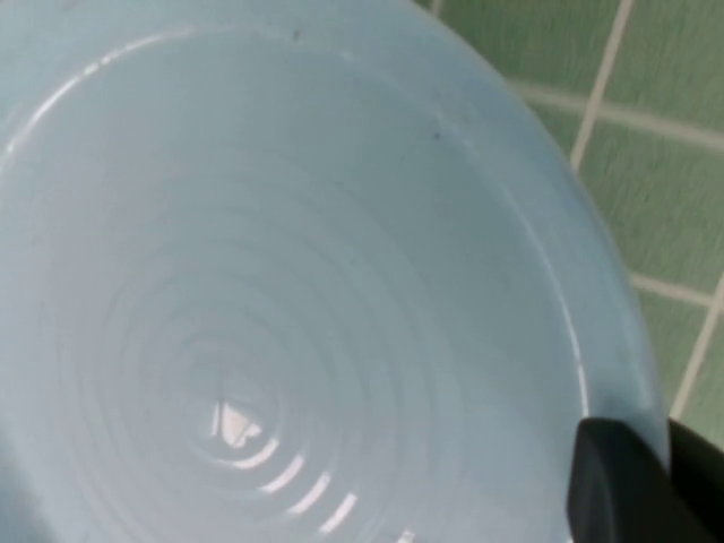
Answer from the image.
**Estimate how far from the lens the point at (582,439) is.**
About 11.0 centimeters.

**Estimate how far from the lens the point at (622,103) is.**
About 20.0 centimeters.

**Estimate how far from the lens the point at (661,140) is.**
About 20.1 centimeters.

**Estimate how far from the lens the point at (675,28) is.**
About 19.3 centimeters.

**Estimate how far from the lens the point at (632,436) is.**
About 10.5 centimeters.

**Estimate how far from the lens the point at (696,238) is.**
About 20.5 centimeters.

